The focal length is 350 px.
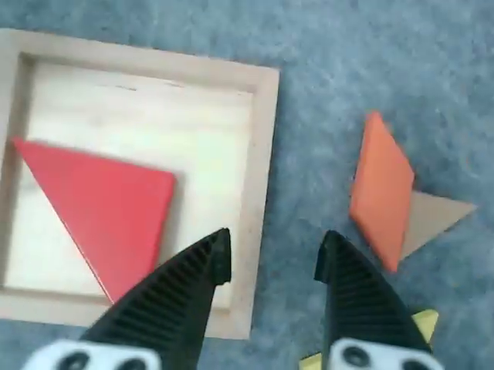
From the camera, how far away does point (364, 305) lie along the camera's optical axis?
0.09m

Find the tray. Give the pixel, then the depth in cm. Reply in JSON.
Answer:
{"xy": [262, 154], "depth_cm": 15.8}

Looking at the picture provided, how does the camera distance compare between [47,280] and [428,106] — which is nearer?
[47,280]

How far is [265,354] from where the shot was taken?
0.531 ft

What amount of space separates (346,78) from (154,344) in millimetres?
145

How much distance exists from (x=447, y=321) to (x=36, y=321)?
0.19 meters

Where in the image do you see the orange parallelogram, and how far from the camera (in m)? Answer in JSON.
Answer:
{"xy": [382, 189], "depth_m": 0.161}

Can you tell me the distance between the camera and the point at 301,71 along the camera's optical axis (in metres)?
0.17

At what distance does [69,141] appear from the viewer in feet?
0.51

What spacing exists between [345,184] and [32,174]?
0.14 m

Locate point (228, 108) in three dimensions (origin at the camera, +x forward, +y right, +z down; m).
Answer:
(0.163, -0.012, -0.036)

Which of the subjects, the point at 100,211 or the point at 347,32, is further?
the point at 347,32

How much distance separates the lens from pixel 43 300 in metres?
0.15

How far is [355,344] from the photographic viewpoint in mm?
73

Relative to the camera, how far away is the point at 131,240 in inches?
5.90

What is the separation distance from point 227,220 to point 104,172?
5.7cm

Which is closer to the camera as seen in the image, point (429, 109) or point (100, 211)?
point (100, 211)

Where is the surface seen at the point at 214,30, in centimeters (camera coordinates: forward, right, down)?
(16.5, -1.9, -7.3)

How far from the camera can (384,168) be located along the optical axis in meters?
0.16
